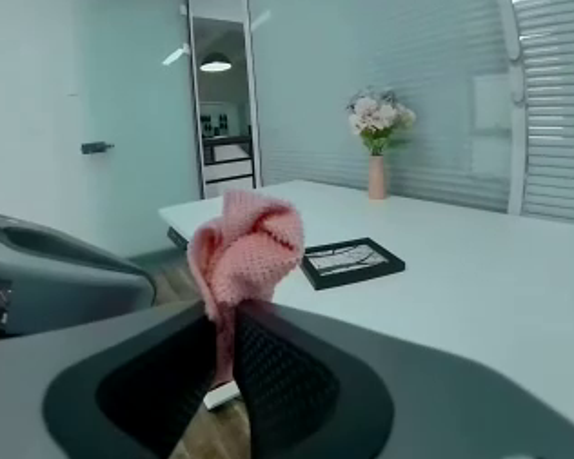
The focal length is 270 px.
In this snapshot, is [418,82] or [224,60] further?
[224,60]

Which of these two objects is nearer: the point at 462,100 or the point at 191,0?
the point at 462,100

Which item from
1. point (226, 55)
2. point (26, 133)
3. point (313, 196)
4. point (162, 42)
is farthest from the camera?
point (226, 55)

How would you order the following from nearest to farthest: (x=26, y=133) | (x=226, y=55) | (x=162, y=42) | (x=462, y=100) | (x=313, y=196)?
(x=462, y=100) → (x=313, y=196) → (x=26, y=133) → (x=162, y=42) → (x=226, y=55)

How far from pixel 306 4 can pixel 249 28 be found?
16.73 inches

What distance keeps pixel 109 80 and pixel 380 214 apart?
198.3 cm

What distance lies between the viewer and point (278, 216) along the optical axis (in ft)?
0.398

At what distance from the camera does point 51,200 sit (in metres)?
1.479

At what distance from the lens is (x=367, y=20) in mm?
726

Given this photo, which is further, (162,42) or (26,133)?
(162,42)

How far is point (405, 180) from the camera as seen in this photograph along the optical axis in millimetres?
833

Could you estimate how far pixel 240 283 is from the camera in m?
0.111

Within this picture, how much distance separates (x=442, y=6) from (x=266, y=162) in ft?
3.292

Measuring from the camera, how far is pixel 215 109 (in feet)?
7.752

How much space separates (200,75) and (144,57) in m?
0.546

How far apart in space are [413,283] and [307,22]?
100.8cm

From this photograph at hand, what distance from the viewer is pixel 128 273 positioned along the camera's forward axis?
11.8cm

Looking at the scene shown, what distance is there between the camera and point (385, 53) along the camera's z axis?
28.75 inches

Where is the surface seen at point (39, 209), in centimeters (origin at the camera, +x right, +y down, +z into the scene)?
(-170.1, -5.0, 143.9)

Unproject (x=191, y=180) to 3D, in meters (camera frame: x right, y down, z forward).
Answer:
(-0.768, -0.383, 2.103)

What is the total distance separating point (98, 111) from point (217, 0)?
1496 millimetres

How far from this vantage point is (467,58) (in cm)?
57.5

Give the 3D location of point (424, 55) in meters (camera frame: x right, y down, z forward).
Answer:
(0.408, -0.458, 0.652)
